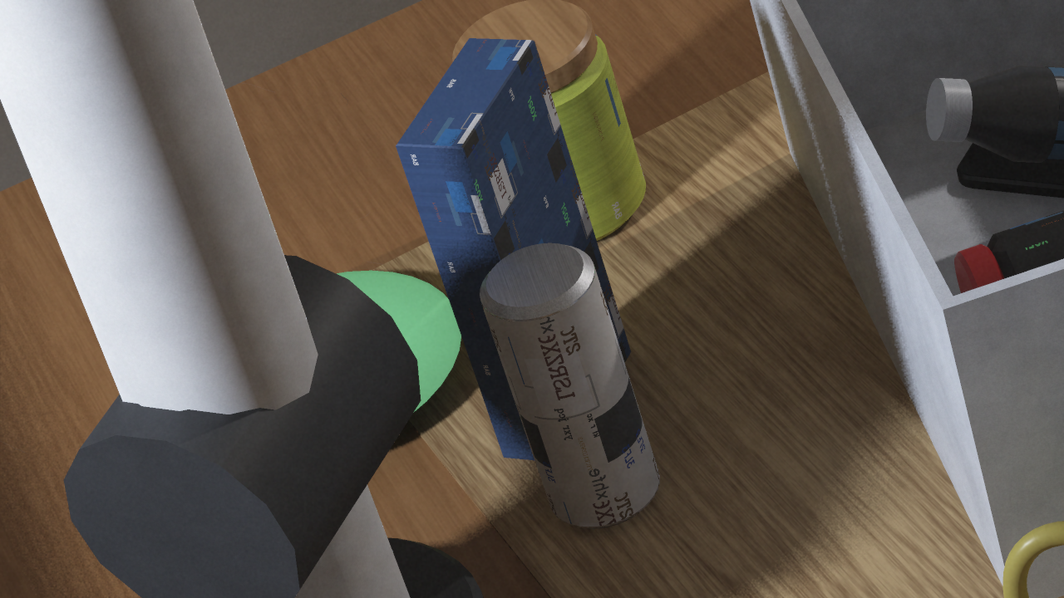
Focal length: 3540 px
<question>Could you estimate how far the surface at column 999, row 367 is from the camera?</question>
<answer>1.45 m.</answer>
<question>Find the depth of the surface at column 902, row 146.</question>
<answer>1.81 m.</answer>
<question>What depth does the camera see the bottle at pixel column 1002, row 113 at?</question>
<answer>1.67 m.</answer>
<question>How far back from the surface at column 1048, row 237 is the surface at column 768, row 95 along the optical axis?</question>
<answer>0.26 m.</answer>
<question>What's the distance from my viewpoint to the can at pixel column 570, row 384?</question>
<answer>1.58 m.</answer>
